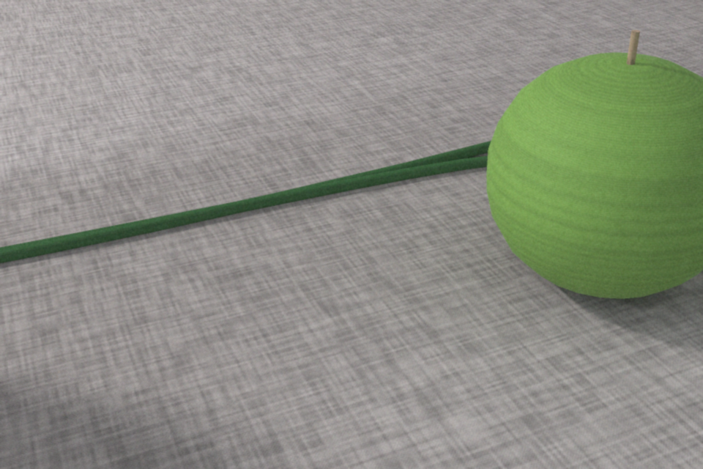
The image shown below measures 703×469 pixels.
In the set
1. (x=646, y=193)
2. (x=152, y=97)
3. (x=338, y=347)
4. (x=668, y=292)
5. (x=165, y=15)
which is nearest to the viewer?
(x=646, y=193)

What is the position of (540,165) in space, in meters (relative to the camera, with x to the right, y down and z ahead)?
(0.056, -0.021, 0.256)

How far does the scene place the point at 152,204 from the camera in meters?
0.352

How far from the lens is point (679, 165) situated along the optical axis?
24.3 cm

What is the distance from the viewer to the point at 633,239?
0.816 ft

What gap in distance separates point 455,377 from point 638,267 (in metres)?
0.063

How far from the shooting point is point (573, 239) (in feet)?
0.836

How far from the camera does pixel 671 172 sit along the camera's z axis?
24.3 centimetres

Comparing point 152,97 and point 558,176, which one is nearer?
point 558,176

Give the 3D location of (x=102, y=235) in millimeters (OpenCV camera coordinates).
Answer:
(-93, 0, 323)

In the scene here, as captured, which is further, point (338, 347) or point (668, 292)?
point (668, 292)

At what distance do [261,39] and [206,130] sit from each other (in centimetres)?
13.9

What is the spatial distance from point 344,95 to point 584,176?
22.2cm

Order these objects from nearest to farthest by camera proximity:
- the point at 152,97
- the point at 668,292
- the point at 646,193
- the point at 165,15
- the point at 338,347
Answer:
1. the point at 646,193
2. the point at 338,347
3. the point at 668,292
4. the point at 152,97
5. the point at 165,15

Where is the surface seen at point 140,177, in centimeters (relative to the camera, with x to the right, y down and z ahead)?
(-9.1, -2.5, 37.2)

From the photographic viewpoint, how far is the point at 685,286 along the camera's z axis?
0.295 meters

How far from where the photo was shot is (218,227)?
0.334 metres

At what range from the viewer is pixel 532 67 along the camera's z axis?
0.483 m

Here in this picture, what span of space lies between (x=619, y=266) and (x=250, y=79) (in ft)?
0.897

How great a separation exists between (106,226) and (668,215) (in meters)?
0.201

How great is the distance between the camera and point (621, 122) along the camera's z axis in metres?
0.246

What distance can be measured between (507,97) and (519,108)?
0.180 meters
